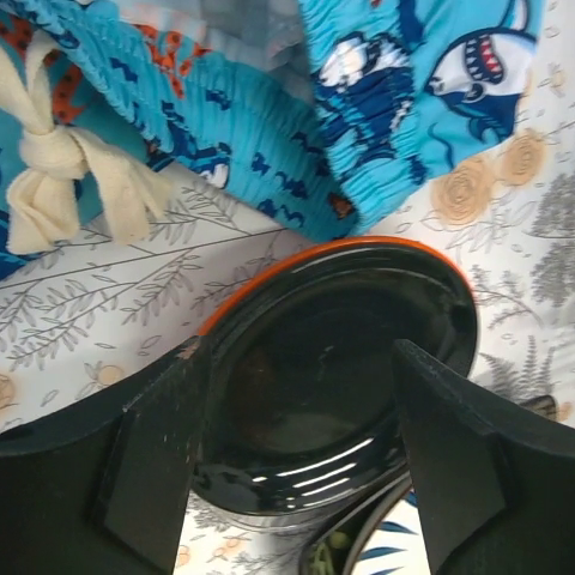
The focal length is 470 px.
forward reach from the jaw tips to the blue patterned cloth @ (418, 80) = 8.4 centimetres.
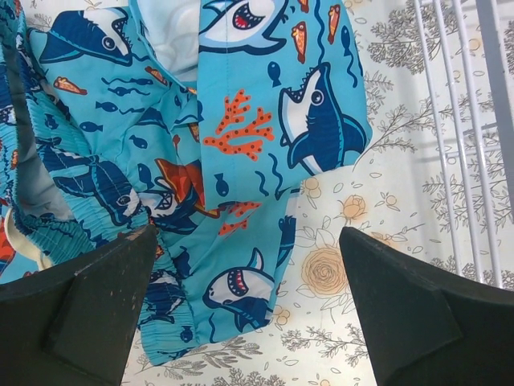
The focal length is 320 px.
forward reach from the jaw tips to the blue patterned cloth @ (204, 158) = 6.2 centimetres.
